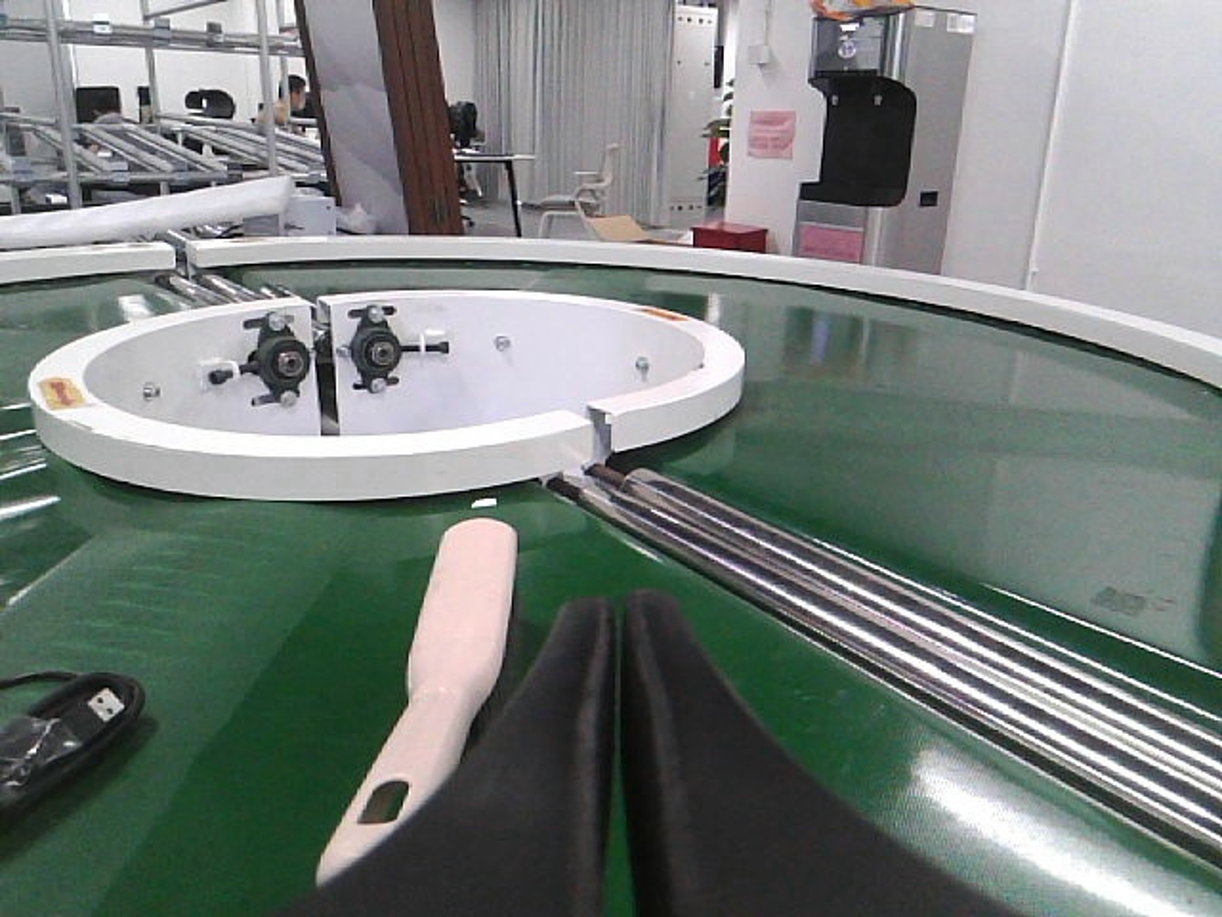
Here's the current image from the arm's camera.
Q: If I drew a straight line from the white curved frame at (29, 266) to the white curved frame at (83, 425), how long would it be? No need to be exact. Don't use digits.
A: eighty-five centimetres
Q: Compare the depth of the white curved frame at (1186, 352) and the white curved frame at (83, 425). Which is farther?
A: the white curved frame at (1186, 352)
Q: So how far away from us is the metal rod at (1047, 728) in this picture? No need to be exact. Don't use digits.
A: forty-two centimetres
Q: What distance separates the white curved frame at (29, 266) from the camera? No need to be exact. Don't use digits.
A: one hundred thirty-four centimetres
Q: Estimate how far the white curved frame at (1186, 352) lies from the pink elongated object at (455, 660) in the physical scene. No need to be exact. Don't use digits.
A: ninety-nine centimetres
